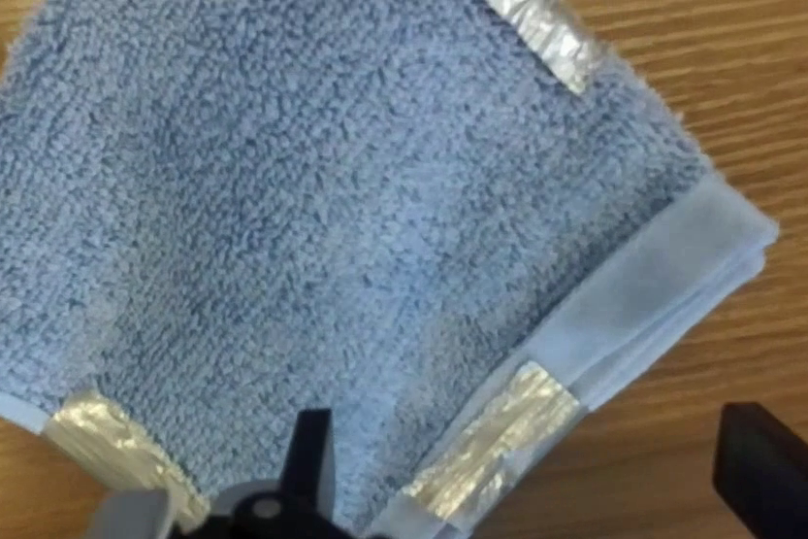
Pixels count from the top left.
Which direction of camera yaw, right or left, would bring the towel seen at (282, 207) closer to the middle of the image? Left.
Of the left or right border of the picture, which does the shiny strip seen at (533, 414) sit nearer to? Right.
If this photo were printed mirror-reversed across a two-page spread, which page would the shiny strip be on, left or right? Left.
